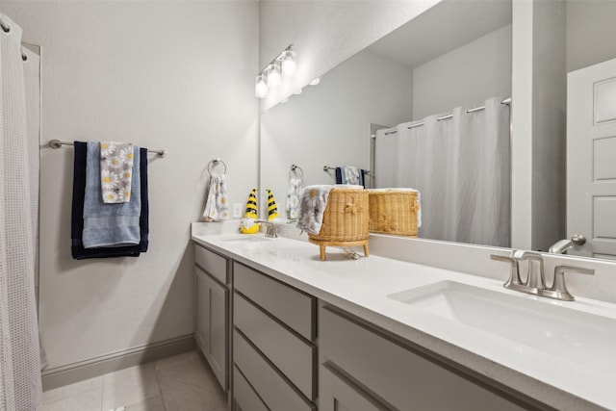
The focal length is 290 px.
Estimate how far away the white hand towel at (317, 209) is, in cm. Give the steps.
Edges: (320, 184), (305, 232)
Real size ≈ 20.6 cm
Size in the image = √((320 - 305)² + (232 - 184)²) = 50 px
Distance from the camera = focal length · real size / size in the image = 290 · 20.6 / 50 = 119.5 cm
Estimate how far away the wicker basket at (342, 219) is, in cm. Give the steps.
Edges: (364, 189), (364, 256)
Real size ≈ 27.1 cm
Size in the image = 256 - 189 = 67 px
Distance from the camera = focal length · real size / size in the image = 290 · 27.1 / 67 = 117.3 cm
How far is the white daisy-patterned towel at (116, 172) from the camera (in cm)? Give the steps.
Edges: (116, 142), (116, 203)
Real size ≈ 35.7 cm
Size in the image = 203 - 142 = 61 px
Distance from the camera = focal length · real size / size in the image = 290 · 35.7 / 61 = 169.7 cm
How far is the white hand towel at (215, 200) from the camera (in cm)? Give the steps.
Edges: (215, 173), (215, 221)
Real size ≈ 33.9 cm
Size in the image = 221 - 173 = 48 px
Distance from the camera = focal length · real size / size in the image = 290 · 33.9 / 48 = 204.8 cm
